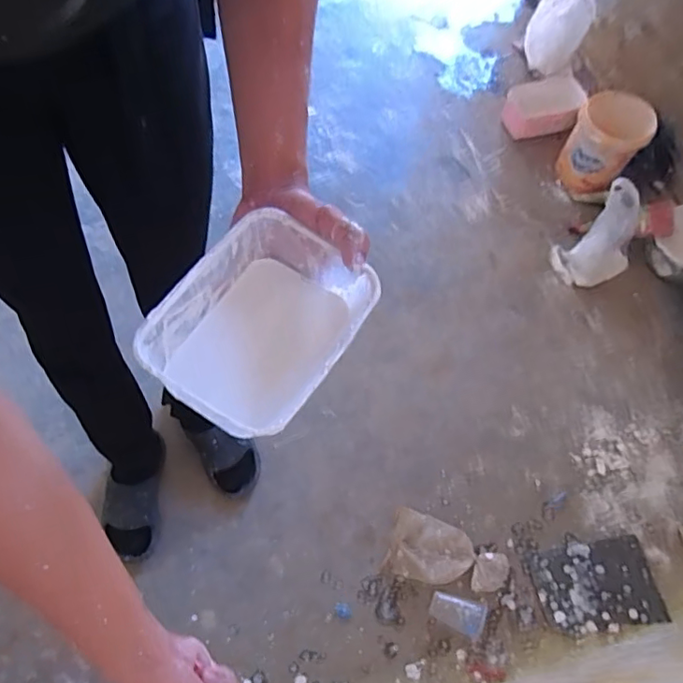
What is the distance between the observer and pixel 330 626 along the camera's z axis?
3.164 ft

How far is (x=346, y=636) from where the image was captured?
96.0cm

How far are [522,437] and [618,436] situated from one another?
211 millimetres

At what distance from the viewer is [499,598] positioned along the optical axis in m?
1.038

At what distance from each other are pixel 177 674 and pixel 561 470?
1.007 meters

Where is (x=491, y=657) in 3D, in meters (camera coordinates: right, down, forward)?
(0.278, 0.593, 0.976)

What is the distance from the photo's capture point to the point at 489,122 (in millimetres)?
1675

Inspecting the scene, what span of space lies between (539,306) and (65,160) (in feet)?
3.577

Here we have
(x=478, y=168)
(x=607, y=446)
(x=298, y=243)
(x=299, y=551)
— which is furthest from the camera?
(x=478, y=168)

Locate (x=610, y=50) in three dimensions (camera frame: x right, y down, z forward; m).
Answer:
(0.661, -0.706, 1.689)

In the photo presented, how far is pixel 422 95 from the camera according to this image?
5.758 ft

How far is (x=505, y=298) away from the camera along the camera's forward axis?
1395 millimetres

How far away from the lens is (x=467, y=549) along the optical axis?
106.6 centimetres

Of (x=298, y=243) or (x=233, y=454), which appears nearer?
(x=298, y=243)

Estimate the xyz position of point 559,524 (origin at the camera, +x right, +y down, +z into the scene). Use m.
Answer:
(0.438, 0.385, 1.141)

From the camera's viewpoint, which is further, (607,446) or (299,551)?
(607,446)

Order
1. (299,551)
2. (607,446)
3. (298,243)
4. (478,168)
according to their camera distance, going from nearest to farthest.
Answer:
(298,243) → (299,551) → (607,446) → (478,168)

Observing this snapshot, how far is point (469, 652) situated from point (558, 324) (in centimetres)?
78.2

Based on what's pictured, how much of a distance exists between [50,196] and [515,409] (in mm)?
1003

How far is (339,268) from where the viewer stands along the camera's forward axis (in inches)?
17.97

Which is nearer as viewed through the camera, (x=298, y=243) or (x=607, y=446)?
(x=298, y=243)

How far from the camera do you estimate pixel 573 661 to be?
3.293 feet

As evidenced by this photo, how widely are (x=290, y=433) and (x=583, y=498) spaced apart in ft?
2.036
